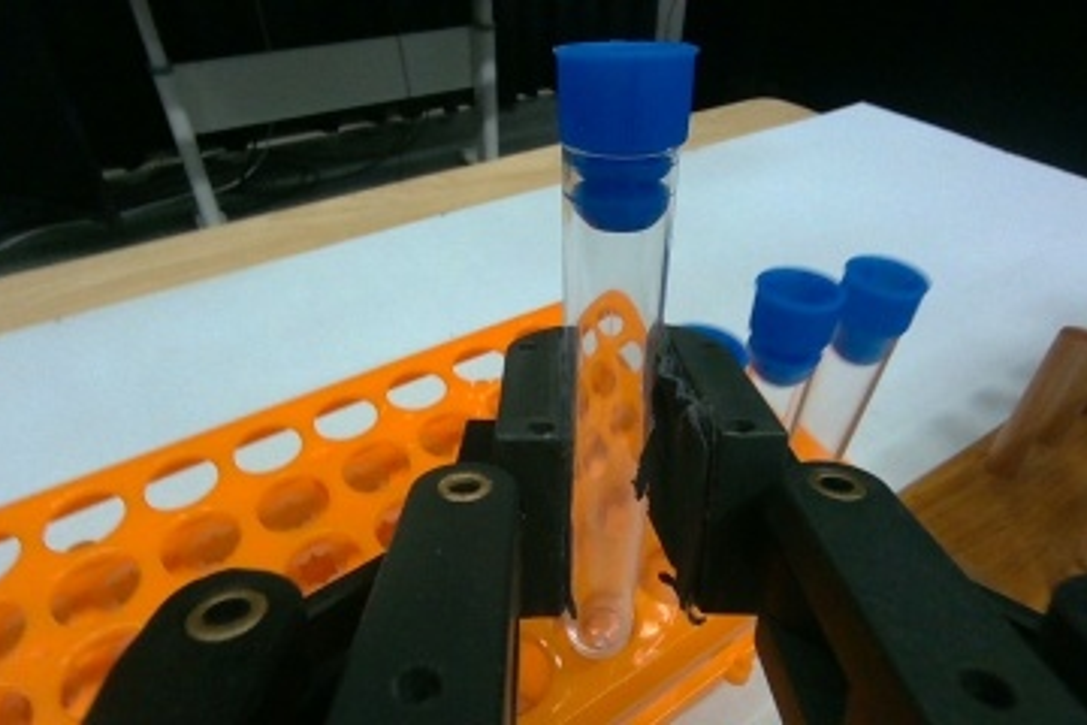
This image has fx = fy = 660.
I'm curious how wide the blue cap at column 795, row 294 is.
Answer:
1.5 cm
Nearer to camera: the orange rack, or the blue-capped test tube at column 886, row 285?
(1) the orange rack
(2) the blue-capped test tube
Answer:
(2) the blue-capped test tube
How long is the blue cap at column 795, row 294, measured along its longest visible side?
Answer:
2.3 cm
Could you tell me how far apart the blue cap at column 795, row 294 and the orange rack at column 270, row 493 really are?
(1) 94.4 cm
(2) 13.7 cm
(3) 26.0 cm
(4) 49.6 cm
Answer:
(2) 13.7 cm
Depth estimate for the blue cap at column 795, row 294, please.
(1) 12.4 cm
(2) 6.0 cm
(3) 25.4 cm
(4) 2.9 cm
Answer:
(1) 12.4 cm
